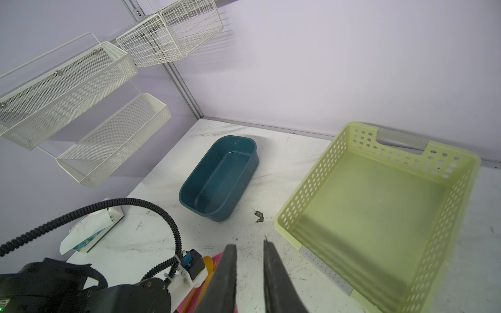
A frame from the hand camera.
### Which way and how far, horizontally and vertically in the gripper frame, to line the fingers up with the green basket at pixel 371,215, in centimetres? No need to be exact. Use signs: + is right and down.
(25, 18)

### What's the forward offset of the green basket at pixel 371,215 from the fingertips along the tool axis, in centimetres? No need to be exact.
19

